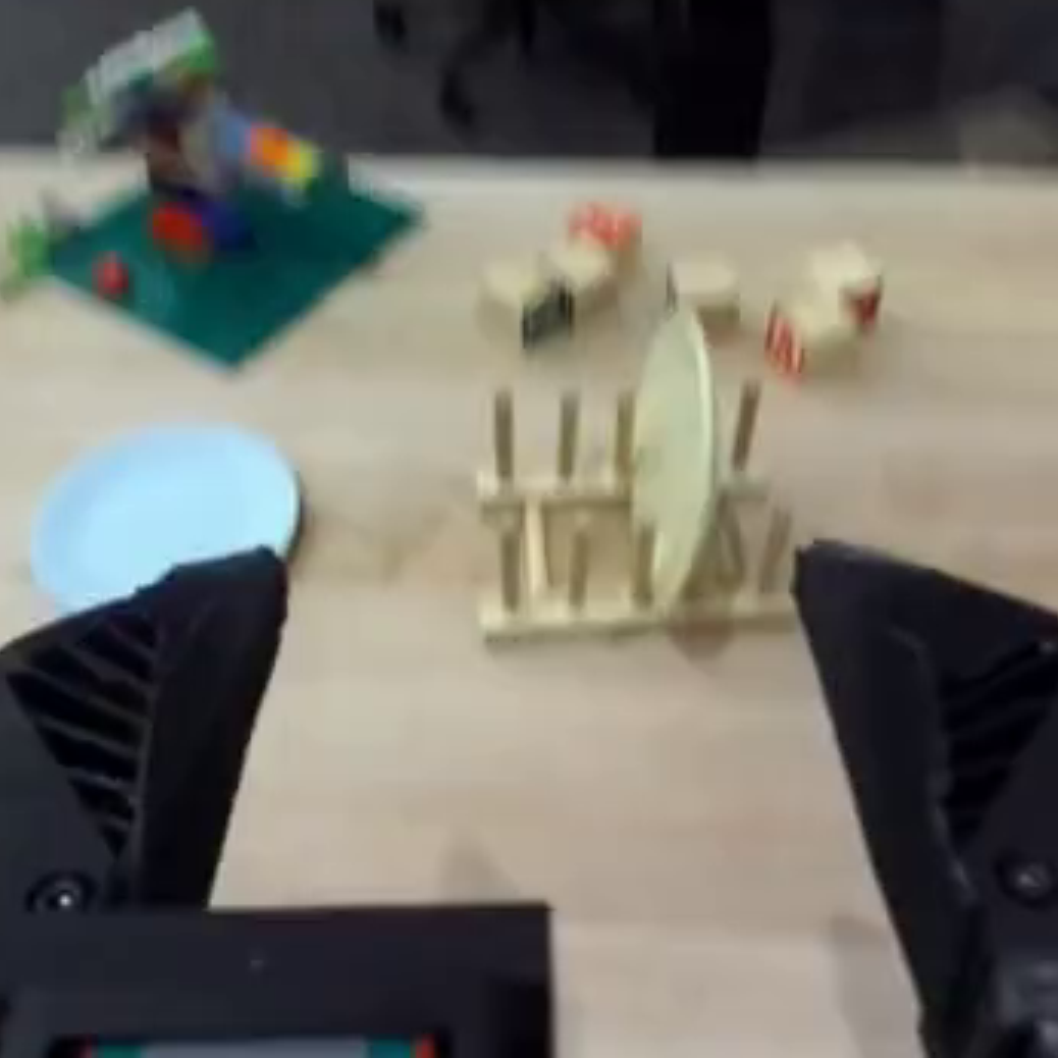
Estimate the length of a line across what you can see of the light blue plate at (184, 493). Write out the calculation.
Real size ≈ 11.2 cm
Edges: (34, 540), (291, 472)
Size in the image = √((291 - 34)² + (540 - 472)²) = 266 px
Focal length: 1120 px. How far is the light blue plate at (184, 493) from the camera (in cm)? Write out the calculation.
Depth = focal length · real size / size in the image = 1120 · 11.2 / 266 = 47.2 cm
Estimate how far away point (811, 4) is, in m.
2.568
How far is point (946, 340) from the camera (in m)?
0.562
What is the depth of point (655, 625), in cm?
44.5
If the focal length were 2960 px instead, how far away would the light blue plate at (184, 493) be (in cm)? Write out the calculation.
Depth = focal length · real size / size in the image = 2960 · 11.2 / 266 = 124.6 cm
